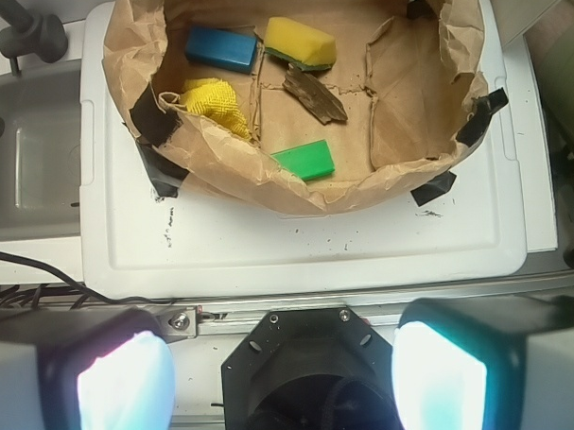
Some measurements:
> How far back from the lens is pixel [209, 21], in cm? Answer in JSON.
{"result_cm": 28.8}
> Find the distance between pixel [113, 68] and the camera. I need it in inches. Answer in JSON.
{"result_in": 7.2}
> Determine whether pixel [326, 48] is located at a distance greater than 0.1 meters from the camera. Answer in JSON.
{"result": true}
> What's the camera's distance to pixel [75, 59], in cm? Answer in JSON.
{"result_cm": 30.4}
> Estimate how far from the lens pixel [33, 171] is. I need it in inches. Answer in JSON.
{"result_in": 14.2}
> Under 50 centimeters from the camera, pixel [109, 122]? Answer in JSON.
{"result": true}
